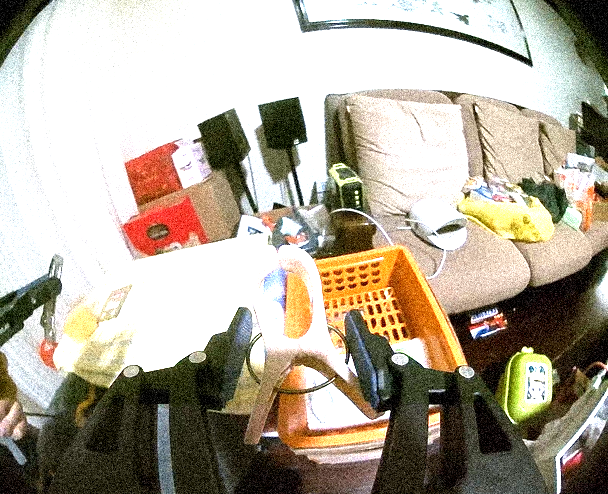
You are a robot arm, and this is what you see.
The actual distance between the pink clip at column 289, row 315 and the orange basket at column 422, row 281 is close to 0.223 m.
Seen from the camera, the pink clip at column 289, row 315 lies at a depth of 0.359 m.
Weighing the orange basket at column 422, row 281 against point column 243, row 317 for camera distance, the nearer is point column 243, row 317.
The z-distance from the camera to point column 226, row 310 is 0.355 m.
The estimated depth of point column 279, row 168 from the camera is 1.172 m.
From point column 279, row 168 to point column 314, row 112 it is 0.346 m.
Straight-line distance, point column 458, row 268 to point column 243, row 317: 0.650 m.
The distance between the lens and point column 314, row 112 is 1.004 m.
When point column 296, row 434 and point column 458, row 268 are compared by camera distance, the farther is point column 458, row 268.
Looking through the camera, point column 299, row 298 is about 0.415 m away.
